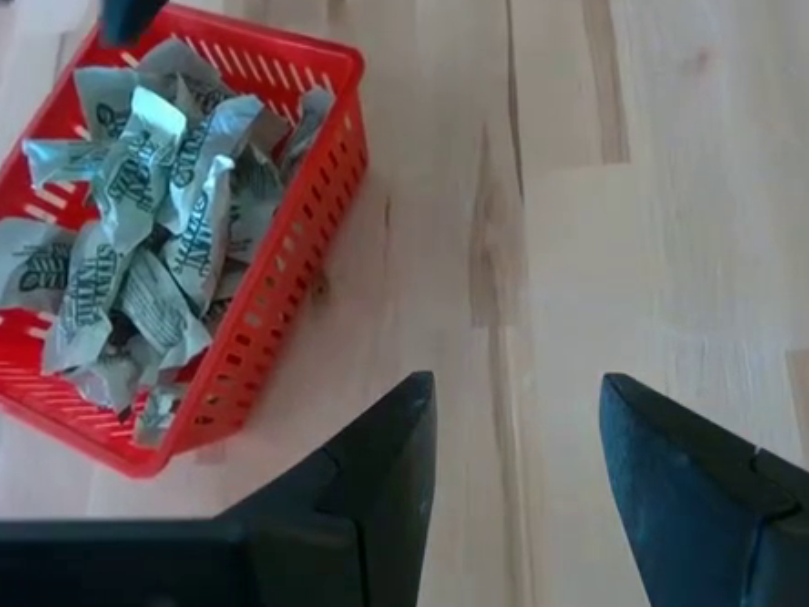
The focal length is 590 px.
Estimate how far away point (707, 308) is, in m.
0.21
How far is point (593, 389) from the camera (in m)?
0.21
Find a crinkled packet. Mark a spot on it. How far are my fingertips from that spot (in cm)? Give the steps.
Where the fingertips would meet: pixel (521, 398), depth: about 11.0 cm
Crinkled packet: pixel (17, 279), depth: about 20.1 cm
Forward = object depth - fingertip depth = 20.1 - 11.0 = 9.1 cm
Right of the fingertips: about -16.5 cm
Down from the fingertips: about -2.4 cm
Straight-line distance = sqrt(forward^2 + right^2 + down^2) = sqrt(9.1^2 + (-16.5)^2 + (-2.4)^2) = 19.0 cm
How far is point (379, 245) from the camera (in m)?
0.24
